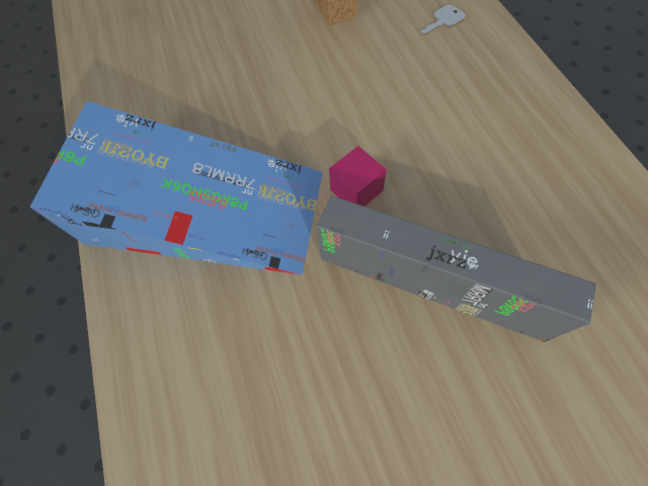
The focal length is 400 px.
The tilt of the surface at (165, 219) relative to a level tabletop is 19 degrees.
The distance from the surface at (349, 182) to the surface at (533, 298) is 12 cm.
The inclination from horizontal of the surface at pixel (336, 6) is 90 degrees.
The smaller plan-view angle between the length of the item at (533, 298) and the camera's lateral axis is 23 degrees.
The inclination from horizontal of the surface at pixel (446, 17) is 1 degree.
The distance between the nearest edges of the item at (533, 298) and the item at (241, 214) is 1 cm.
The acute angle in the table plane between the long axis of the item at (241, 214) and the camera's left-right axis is 9 degrees.
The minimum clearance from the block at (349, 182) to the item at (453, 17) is 14 cm.
